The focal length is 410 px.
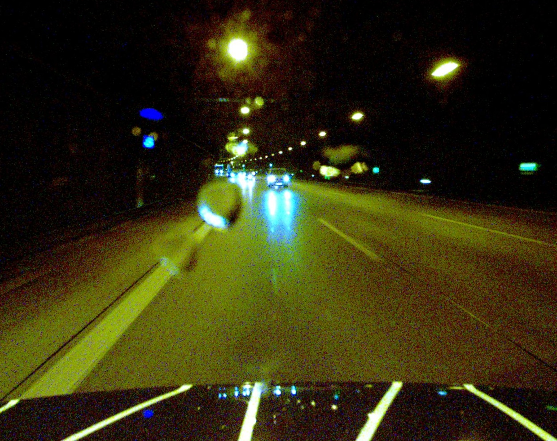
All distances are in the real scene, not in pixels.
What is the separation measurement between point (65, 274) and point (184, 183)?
2303cm

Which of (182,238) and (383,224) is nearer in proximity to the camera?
(182,238)

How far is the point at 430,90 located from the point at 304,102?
17.9 feet

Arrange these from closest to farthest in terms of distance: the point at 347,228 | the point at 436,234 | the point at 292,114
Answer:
1. the point at 436,234
2. the point at 347,228
3. the point at 292,114

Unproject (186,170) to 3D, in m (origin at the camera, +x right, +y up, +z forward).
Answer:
(-7.10, 3.80, 30.80)

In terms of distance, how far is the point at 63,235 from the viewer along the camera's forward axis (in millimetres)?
10709

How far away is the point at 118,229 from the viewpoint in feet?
40.3

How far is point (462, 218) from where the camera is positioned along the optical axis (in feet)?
43.4

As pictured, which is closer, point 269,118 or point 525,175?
point 525,175

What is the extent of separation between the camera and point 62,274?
281 inches

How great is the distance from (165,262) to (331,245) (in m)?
3.55

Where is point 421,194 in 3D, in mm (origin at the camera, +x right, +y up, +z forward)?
(8395, 1542, 24462)

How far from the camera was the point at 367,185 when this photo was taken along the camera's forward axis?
36.5 m

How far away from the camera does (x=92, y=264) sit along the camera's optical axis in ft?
26.3

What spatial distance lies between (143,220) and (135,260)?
282 inches

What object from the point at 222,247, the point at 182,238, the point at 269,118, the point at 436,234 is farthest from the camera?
the point at 269,118

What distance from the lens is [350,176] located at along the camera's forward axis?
45.2 meters

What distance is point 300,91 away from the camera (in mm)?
16762

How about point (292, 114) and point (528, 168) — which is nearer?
point (528, 168)

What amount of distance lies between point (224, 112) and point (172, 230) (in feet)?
41.0

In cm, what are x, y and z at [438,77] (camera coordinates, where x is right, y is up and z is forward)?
(569, 509, 1439)

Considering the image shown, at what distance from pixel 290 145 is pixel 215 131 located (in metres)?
21.9

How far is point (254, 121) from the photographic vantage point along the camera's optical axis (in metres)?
27.3
